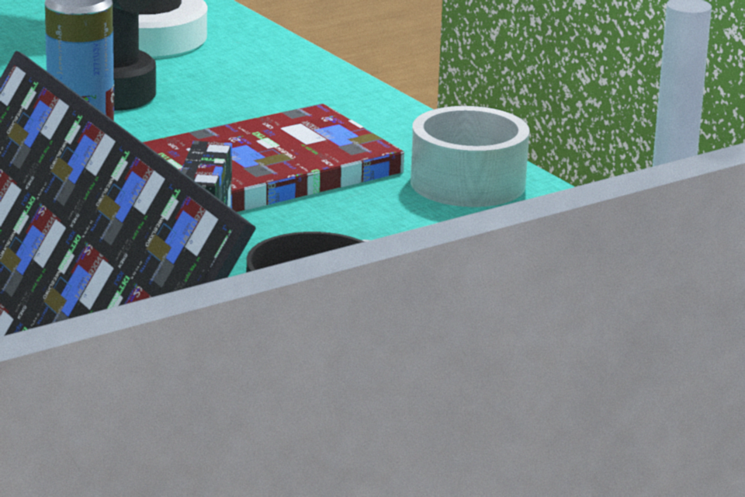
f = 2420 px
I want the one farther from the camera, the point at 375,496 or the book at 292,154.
The book at 292,154

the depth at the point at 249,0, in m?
Approximately 4.73 meters

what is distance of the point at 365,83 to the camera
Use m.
Approximately 2.13 meters

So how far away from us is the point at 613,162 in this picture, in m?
Approximately 2.46 meters

